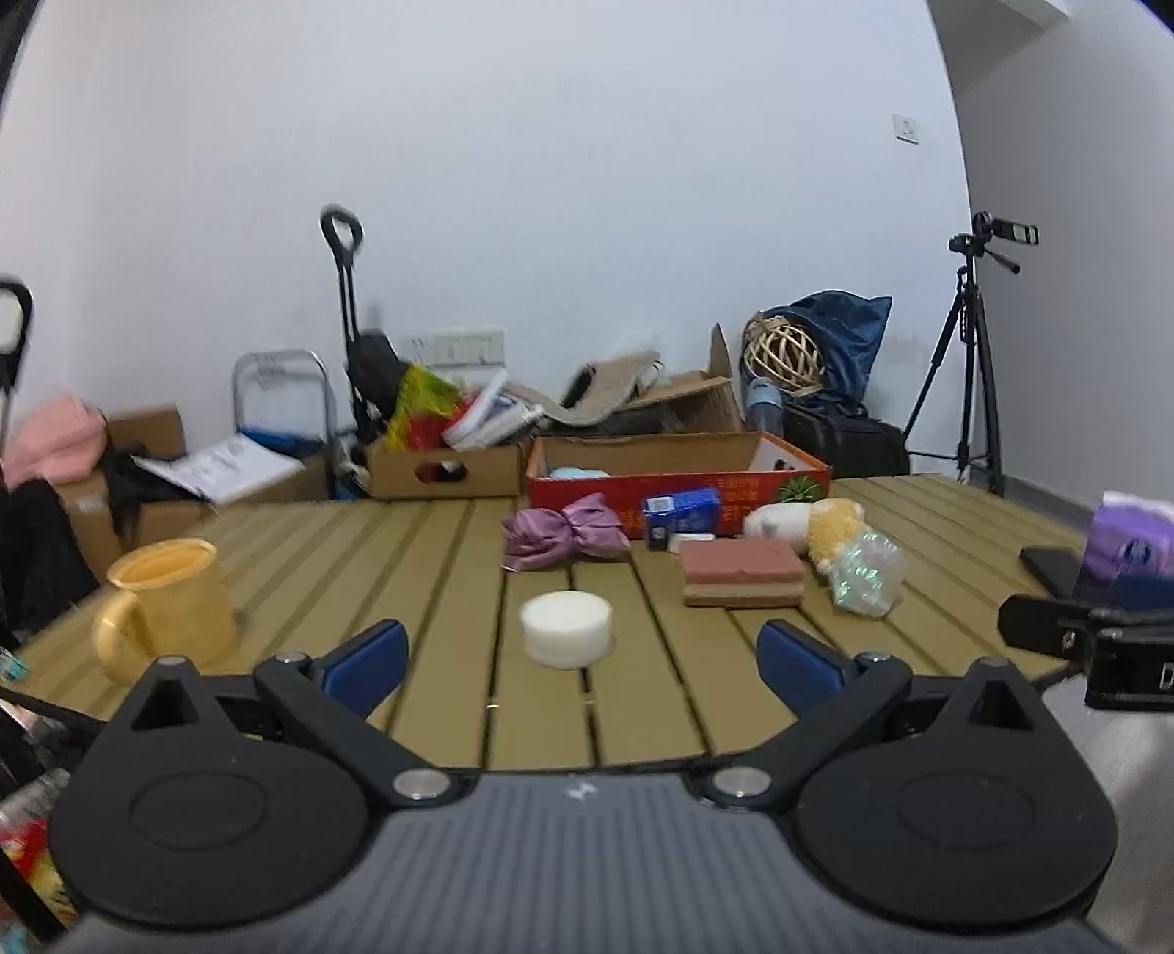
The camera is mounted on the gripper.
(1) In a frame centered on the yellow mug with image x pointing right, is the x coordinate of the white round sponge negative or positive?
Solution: Positive
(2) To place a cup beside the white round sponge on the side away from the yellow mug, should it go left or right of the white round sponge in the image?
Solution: Right
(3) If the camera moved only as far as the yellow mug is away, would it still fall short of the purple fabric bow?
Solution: Yes
